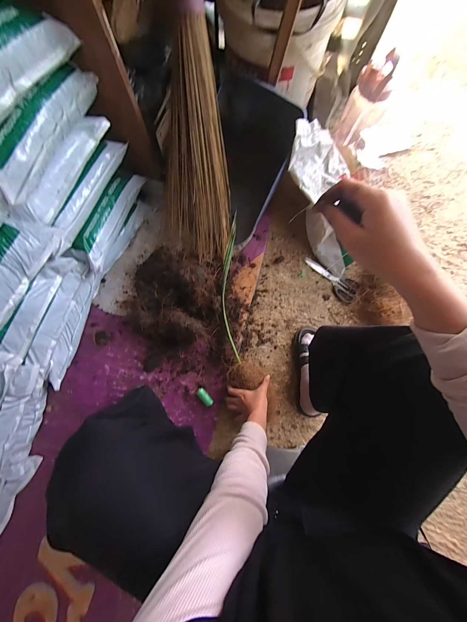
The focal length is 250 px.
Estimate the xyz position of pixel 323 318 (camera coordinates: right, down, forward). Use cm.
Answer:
(28.4, 2.3, 79.3)

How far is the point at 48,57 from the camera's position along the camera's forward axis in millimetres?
434

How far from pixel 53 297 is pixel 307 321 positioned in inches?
27.46

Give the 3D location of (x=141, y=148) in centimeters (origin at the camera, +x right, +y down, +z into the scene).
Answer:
(-24.9, -44.0, 67.8)

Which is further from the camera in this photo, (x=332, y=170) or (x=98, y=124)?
(x=332, y=170)

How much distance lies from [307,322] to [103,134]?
724 mm

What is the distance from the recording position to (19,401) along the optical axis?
62.0 cm

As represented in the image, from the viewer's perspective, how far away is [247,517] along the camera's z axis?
12.06 inches

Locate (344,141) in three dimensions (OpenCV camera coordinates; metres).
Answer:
(0.350, -0.531, 0.788)

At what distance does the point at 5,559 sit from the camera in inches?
26.72

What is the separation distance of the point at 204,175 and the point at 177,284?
0.298 metres

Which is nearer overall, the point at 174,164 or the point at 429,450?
the point at 429,450

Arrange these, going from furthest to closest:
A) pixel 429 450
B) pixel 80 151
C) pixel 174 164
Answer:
pixel 174 164, pixel 80 151, pixel 429 450

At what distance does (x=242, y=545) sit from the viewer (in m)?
0.270

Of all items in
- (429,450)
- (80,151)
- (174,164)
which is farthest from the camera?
(174,164)

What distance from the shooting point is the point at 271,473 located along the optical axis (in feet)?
1.811

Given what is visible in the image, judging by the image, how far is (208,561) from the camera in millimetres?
236

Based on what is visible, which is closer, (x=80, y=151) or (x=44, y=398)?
(x=80, y=151)

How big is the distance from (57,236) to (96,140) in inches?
9.55

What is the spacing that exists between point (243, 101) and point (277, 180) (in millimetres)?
238

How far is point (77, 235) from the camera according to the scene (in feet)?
2.067

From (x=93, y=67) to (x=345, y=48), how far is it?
83.1cm

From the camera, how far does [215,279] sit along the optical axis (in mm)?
774
